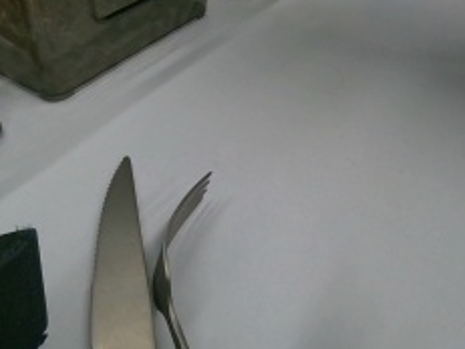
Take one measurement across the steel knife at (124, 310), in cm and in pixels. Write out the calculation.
Actual size ≈ 2.1 cm
Edges: (92, 314), (152, 307)
Size in pixels = √((152 − 92)² + (314 − 307)²) = 60 px
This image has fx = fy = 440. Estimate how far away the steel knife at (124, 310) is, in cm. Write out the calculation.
Distance from the camera = focal length × actual size / size in pixels = 440 × 2.1 / 60 = 15.4 cm
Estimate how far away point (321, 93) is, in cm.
26.3
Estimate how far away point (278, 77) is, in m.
0.27
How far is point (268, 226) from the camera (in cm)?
19.0
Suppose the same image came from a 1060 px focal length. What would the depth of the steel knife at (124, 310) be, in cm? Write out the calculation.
Distance from the camera = focal length × actual size / size in pixels = 1060 × 2.1 / 60 = 37.1 cm
